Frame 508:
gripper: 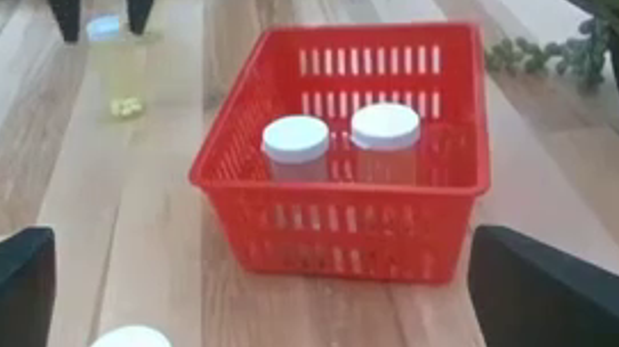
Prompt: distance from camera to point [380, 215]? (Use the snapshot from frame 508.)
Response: Around 289 mm.

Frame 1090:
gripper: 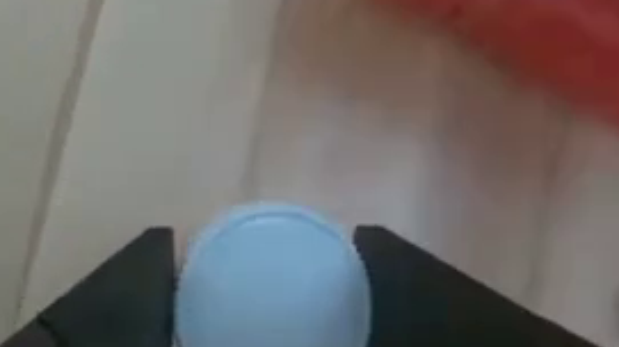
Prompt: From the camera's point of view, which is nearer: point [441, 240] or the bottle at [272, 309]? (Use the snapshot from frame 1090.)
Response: The bottle at [272, 309].

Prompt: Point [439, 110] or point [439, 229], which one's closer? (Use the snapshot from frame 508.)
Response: Point [439, 229].

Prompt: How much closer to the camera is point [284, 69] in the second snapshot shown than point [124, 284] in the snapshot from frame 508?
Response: 139 mm.

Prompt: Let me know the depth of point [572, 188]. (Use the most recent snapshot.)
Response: Around 203 mm.

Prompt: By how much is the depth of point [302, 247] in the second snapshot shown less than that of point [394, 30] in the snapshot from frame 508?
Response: 288 mm.

